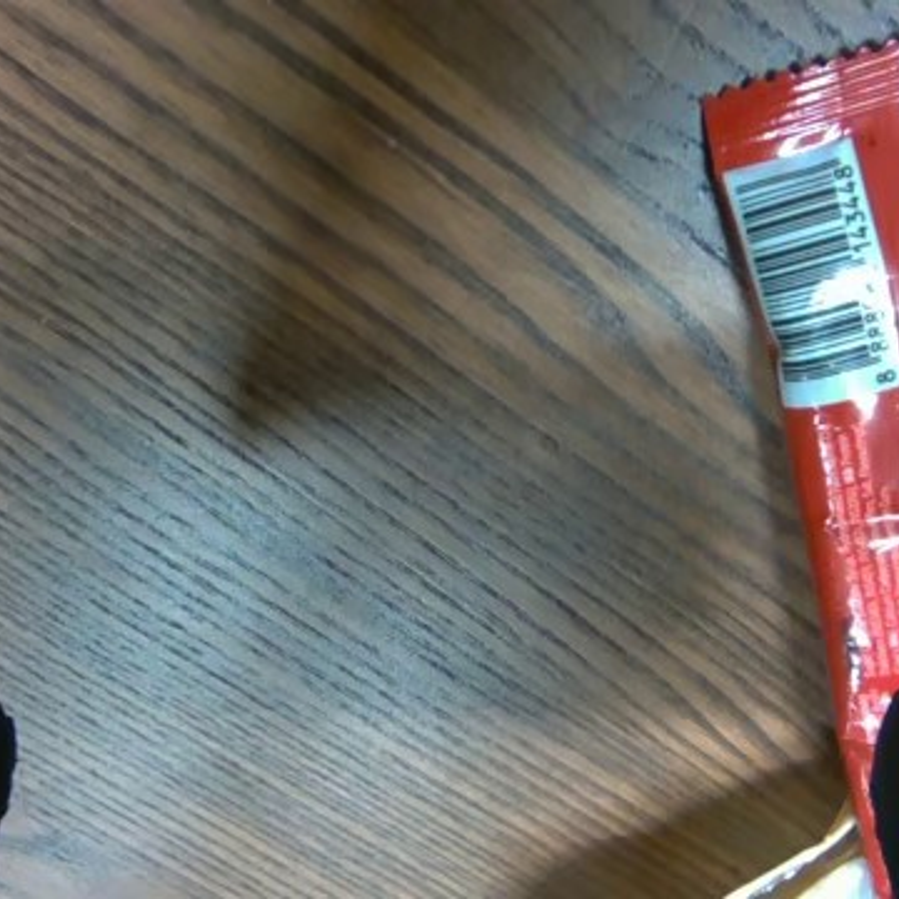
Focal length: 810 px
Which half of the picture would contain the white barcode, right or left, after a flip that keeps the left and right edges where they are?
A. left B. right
B
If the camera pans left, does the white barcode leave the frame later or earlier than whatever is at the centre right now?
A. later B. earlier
B
